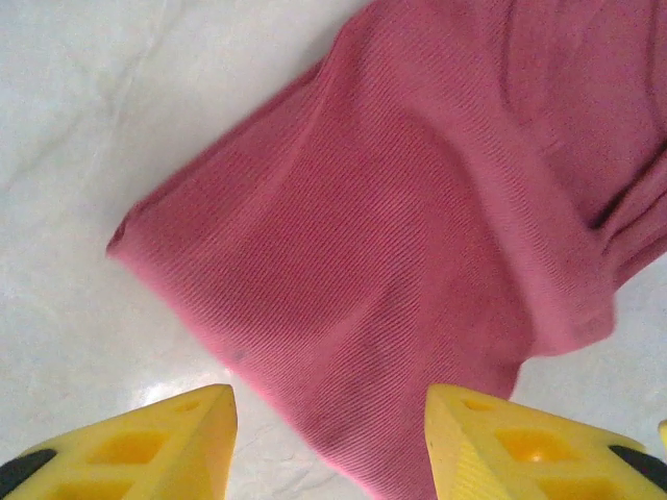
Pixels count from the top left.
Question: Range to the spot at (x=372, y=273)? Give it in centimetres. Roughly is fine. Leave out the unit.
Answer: 16

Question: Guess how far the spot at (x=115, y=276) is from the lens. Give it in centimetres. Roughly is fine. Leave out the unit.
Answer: 15

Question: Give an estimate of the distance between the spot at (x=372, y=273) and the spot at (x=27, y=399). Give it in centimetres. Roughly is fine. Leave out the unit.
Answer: 14

